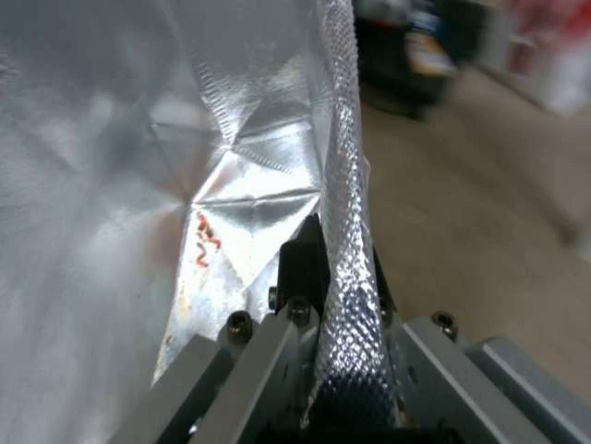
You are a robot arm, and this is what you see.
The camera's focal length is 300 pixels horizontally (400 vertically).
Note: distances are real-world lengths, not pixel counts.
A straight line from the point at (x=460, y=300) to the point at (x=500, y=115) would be 57.0 centimetres long.
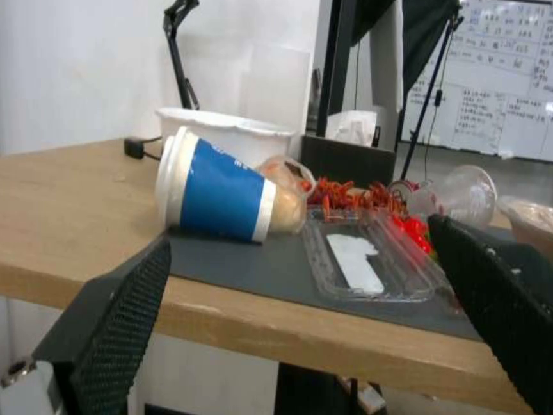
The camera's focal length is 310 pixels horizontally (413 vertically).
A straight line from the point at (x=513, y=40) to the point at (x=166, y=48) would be 262.1 centimetres long.
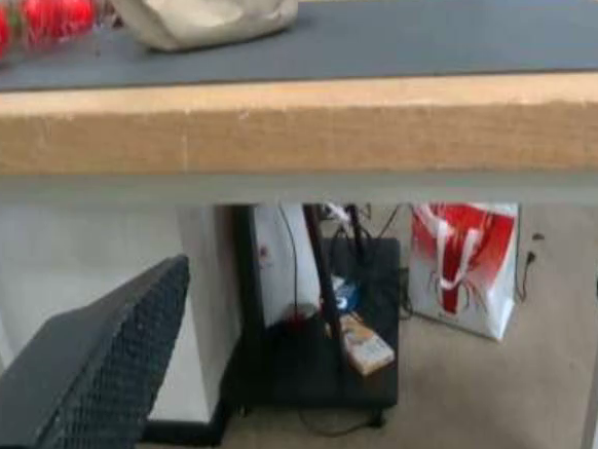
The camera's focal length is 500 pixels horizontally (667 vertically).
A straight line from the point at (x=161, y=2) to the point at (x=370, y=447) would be 94.2 centimetres long.
